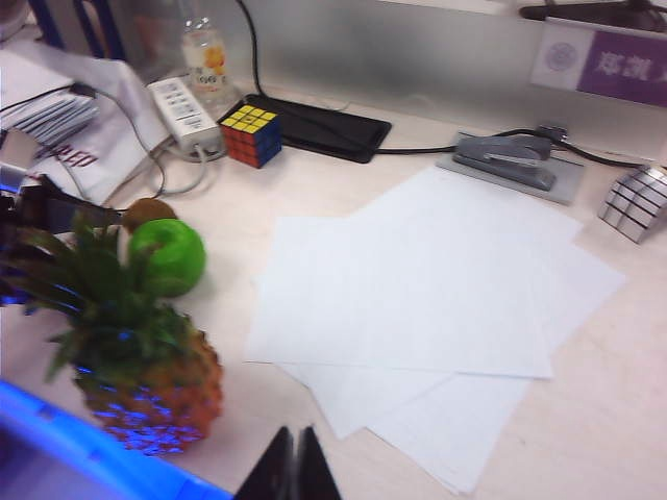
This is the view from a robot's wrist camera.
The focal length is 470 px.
For this image, determine the depth of the surface at (482, 348). Give it in cm. No need to be exact. Just the number.
=> 47
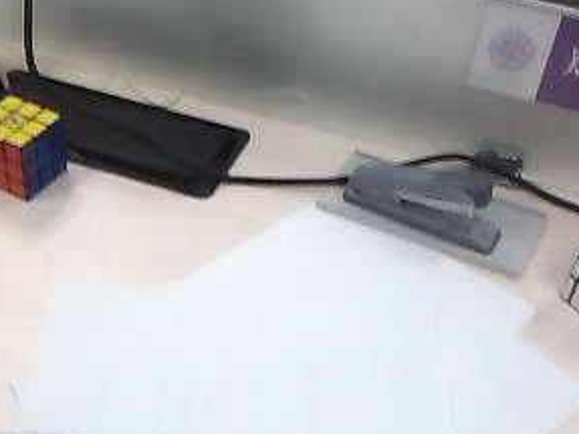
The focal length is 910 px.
For this image, determine the depth of the surface at (152, 198). Give it in cm. No need to be exact. Just the number.
=> 80
